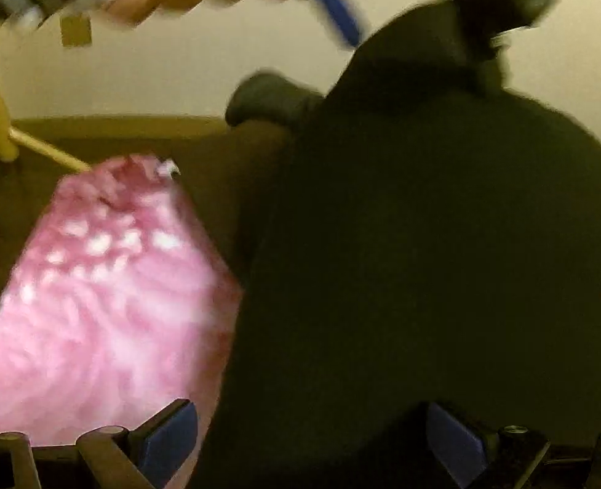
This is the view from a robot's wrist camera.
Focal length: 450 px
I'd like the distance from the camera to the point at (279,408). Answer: Estimated at 14.4 cm.
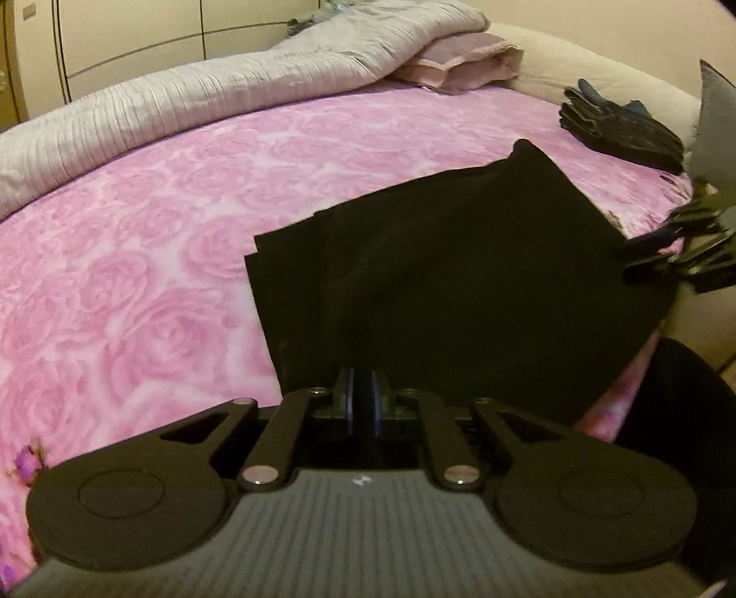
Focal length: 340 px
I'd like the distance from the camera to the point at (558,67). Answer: Estimated at 87.9 cm.
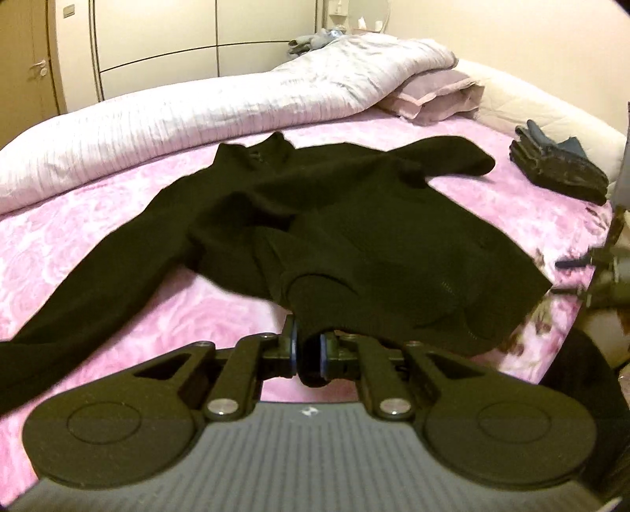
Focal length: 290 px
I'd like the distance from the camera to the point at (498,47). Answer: Estimated at 98.0 cm.
